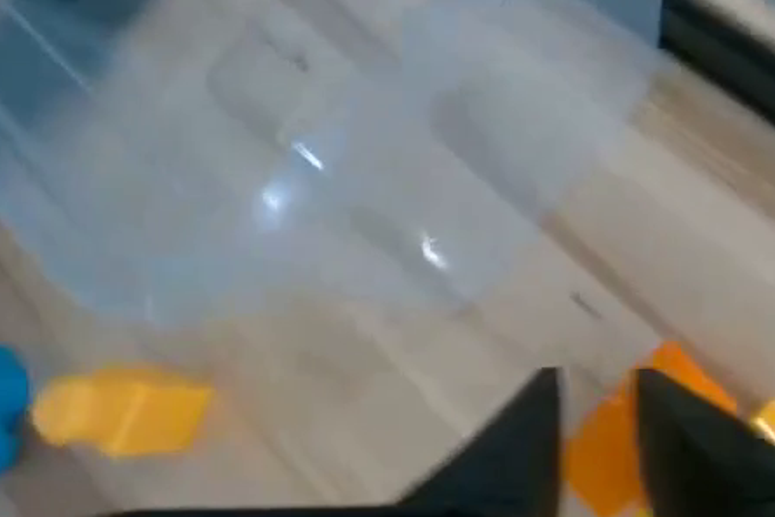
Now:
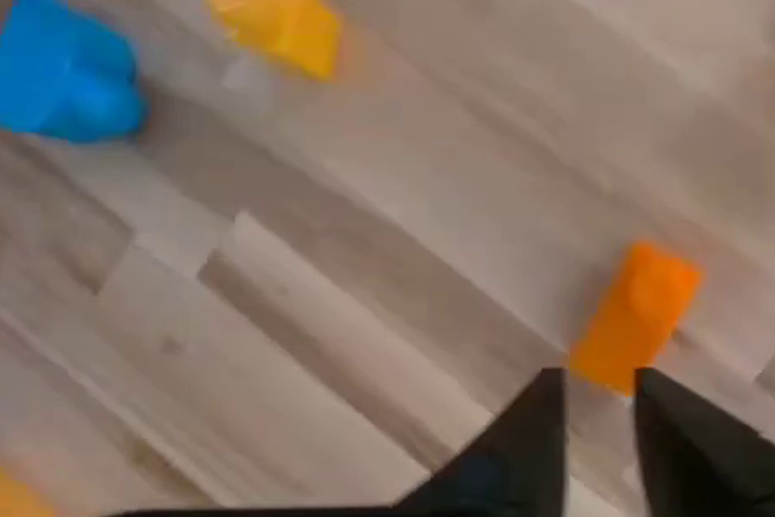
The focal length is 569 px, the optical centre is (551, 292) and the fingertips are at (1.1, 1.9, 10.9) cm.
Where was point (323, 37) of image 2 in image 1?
[180, 418]
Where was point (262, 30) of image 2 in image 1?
[91, 438]
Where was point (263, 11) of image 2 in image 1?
[93, 421]
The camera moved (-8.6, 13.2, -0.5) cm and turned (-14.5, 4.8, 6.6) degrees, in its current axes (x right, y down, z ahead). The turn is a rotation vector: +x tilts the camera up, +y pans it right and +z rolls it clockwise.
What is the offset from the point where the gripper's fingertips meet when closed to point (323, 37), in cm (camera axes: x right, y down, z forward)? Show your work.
Same point in image 1: (180, 418)
Lens distortion: small
With the camera's turn undone = (180, 418) rotated by (14.5, -4.8, -6.6) degrees = (132, 321)
Shift in y = 321 - 37 = 284 px
Pixels from centre = 321 - 292 = 29 px
Depth = (focal length * move down - pixels from centre * move ahead) / shift = (569 * 13.2 - 29 * (-0.5)) / 284 = (7510.8 - (-14.5)) / 284 = 7525.3 / 284 = 26.5 cm
Right of the camera ~ -10.8 cm
Down from the camera ~ -12.0 cm
Offset = (right, down, depth) - fingertips = (-10.8, -12.0, 26.5) - (1.1, 1.9, 10.9) = (-11.9, -13.9, 15.6) cm
Between the fingers? no
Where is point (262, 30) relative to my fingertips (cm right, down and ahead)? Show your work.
Same point in image 1: (91, 438)
Lens distortion: small
With the camera's turn undone = (91, 438) rotated by (14.5, -4.8, -6.6) degrees = (43, 352)
Shift in y = 352 - 30 = 322 px
Pixels from centre = 352 - 292 = 60 px
Depth = (focal length * move down - pixels from centre * move ahead) / shift = (569 * 13.2 - 60 * (-0.5)) / 322 = (7510.8 - (-30)) / 322 = 7540.8 / 322 = 23.4 cm
Right of the camera ~ -12.1 cm
Down from the camera ~ -10.9 cm
Offset = (right, down, depth) - fingertips = (-12.1, -10.9, 23.4) - (1.1, 1.9, 10.9) = (-13.2, -12.8, 12.5) cm
Between the fingers? no
